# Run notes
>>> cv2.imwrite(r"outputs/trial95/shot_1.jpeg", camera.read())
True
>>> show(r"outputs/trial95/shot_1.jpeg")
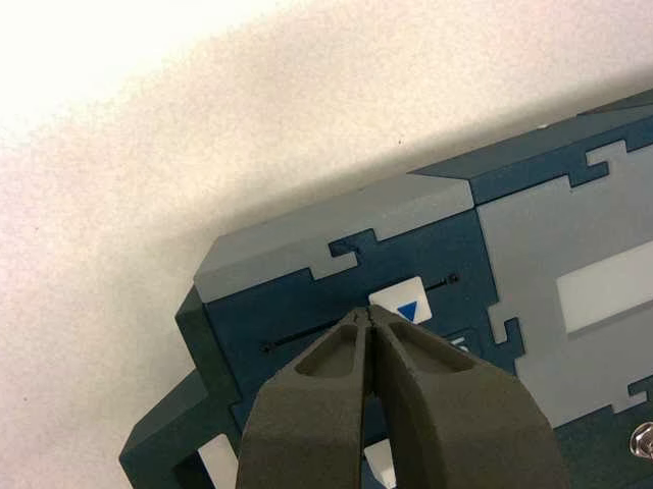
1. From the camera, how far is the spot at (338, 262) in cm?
15.1
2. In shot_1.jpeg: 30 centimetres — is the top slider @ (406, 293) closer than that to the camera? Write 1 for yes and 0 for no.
1
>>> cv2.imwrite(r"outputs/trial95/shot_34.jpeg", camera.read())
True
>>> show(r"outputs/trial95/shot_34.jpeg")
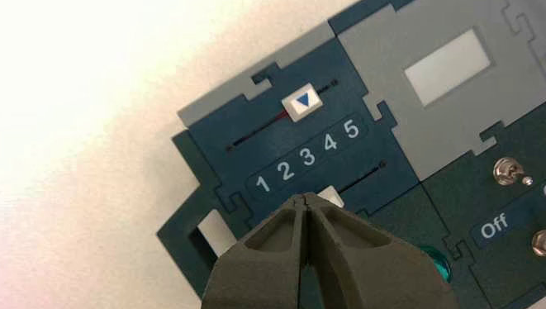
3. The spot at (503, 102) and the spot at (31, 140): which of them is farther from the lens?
spot at (31, 140)
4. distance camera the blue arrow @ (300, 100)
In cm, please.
19.8
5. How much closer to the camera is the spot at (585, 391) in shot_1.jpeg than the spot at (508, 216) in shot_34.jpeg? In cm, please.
4.2
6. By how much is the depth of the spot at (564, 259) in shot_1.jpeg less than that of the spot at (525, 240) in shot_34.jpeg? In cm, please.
5.6
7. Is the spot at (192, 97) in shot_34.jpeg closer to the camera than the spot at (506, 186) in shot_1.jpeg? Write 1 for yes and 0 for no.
0
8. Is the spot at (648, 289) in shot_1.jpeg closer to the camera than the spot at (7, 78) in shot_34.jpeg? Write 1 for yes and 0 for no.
1
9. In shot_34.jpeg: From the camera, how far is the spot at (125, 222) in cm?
29.1
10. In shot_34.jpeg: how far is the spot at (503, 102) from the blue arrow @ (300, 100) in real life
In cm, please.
12.5
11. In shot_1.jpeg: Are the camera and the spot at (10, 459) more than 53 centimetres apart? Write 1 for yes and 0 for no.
0
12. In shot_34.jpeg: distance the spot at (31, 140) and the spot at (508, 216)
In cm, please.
34.4
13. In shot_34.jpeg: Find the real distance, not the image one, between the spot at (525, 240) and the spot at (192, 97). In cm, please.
25.3
